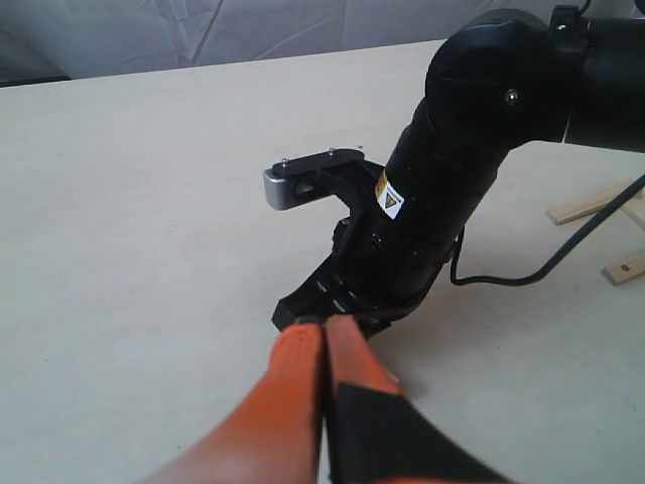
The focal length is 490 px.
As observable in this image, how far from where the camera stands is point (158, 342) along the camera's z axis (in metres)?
0.392

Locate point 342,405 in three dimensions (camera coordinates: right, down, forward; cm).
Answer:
(0.3, 3.0, 7.9)

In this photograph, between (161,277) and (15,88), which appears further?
(15,88)

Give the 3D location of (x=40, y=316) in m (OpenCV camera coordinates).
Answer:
(-0.223, 0.077, 0.399)

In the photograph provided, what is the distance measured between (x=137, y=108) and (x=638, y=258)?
0.551 metres

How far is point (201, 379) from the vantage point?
375 millimetres

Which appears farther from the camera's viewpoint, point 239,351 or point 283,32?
point 283,32

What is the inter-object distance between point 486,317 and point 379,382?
14.68 inches

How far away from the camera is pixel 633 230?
1.672 ft

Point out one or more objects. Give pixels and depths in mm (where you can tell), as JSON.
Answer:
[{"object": "yellow warning sticker", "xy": [388, 195], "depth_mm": 266}, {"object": "black cable", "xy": [526, 280]}]

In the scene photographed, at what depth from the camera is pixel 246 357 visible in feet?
1.276

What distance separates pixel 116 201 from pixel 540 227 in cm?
42.2

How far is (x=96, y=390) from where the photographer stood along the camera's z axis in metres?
0.364

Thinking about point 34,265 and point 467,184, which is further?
point 34,265

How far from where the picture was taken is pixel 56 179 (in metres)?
0.496

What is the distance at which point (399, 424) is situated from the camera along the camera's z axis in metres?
0.073

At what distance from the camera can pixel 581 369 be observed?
404 mm

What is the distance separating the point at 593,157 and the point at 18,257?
60.7cm
